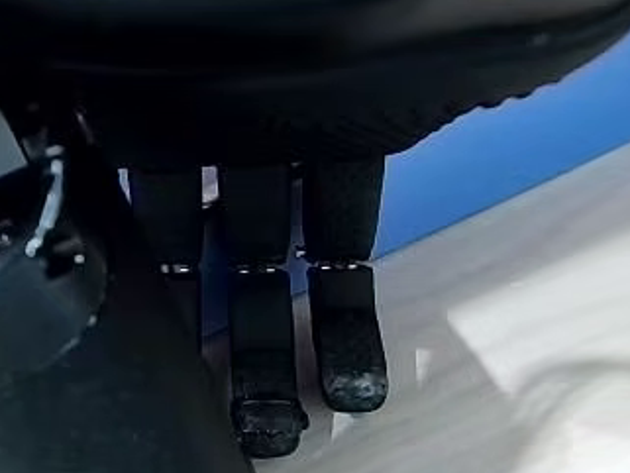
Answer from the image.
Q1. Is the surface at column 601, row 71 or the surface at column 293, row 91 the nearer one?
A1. the surface at column 293, row 91

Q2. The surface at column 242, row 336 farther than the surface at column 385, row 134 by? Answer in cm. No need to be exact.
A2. 6 cm

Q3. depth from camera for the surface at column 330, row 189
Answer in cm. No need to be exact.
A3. 14 cm

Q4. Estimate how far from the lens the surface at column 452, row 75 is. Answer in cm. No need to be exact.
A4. 7 cm

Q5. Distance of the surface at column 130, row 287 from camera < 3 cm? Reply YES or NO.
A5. NO

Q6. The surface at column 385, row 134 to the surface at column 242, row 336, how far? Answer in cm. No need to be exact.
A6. 7 cm

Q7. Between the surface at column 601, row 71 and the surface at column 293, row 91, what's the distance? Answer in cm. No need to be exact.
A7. 15 cm

